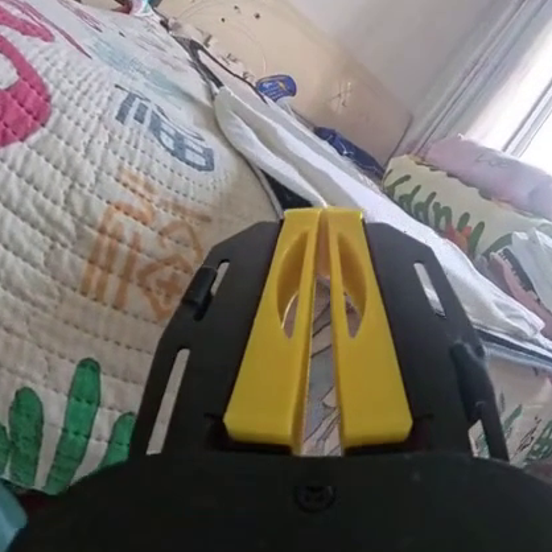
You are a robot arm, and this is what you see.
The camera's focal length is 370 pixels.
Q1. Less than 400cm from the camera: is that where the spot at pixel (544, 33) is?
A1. Yes.

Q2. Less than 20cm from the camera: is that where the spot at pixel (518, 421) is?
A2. No.

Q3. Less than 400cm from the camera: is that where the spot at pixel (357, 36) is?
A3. Yes.

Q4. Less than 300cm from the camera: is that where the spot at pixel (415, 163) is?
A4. Yes.

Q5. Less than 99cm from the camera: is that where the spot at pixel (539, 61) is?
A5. No.

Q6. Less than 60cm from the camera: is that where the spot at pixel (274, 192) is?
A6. Yes.

